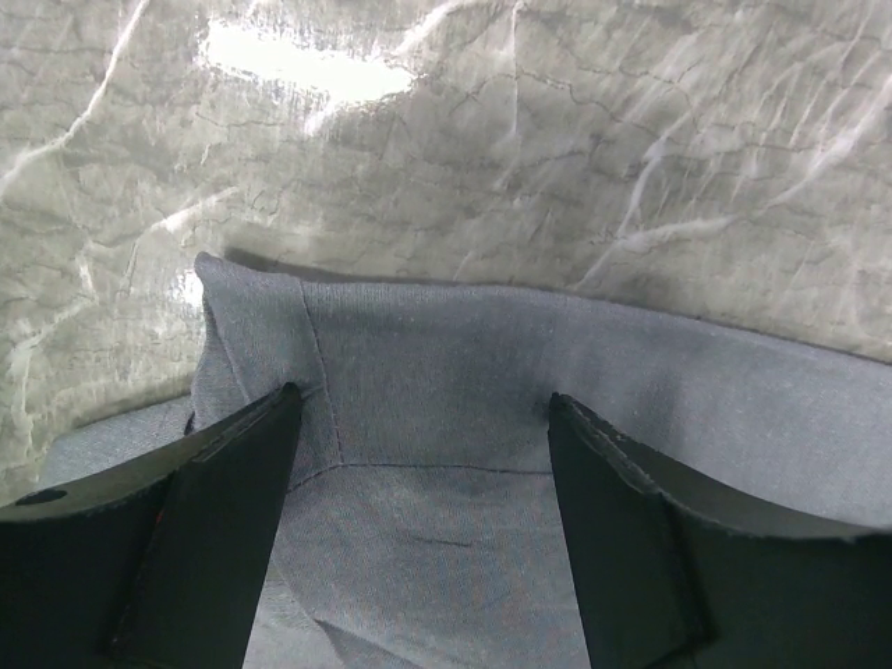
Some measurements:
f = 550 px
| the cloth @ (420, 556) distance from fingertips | 0.05 meters |
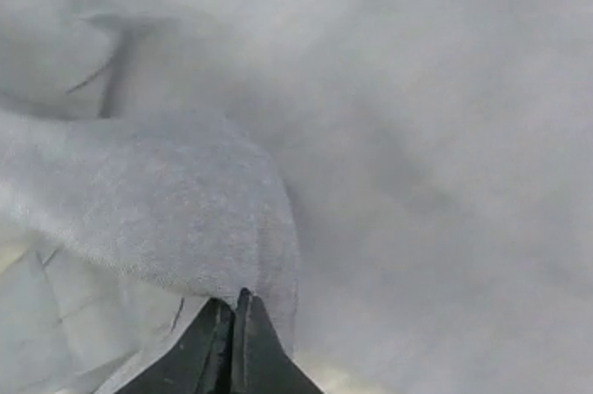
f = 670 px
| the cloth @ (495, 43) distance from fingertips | 0.20 meters |
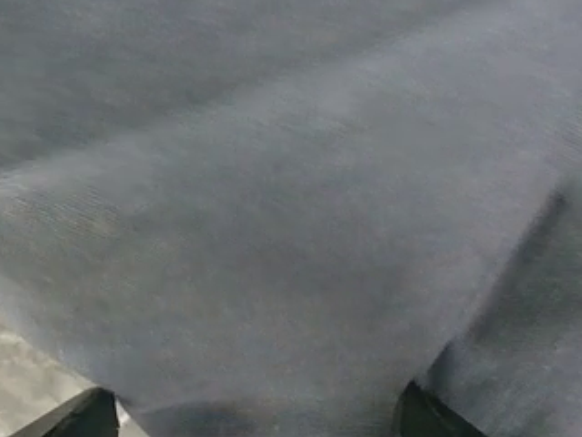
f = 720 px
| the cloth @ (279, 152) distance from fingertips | 0.05 meters |
